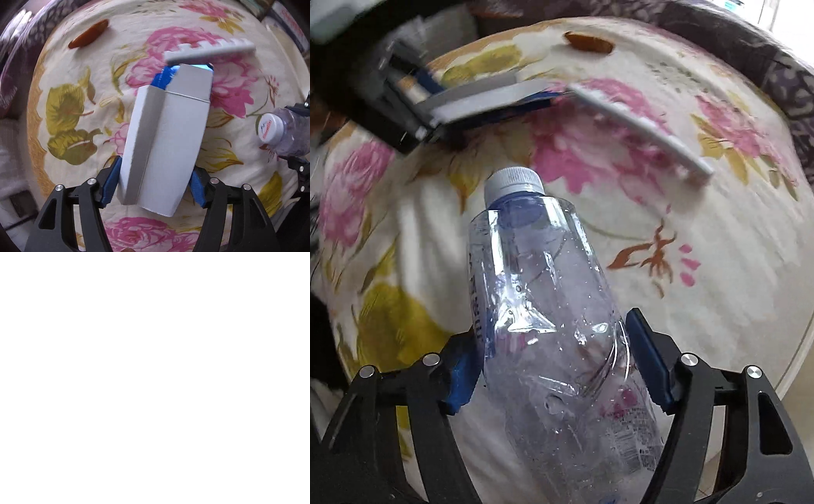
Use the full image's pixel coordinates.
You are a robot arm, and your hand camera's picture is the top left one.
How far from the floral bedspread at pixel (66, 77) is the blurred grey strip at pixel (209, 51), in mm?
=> Close to 208 millimeters.
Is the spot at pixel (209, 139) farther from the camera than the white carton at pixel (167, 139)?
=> Yes.
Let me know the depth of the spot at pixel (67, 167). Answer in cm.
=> 14.0 centimeters.
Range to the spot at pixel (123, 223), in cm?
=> I'd say 12.4 centimeters.
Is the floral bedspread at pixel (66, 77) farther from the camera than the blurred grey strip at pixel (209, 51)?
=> Yes.
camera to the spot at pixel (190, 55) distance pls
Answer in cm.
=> I'd estimate 9.2 centimeters.
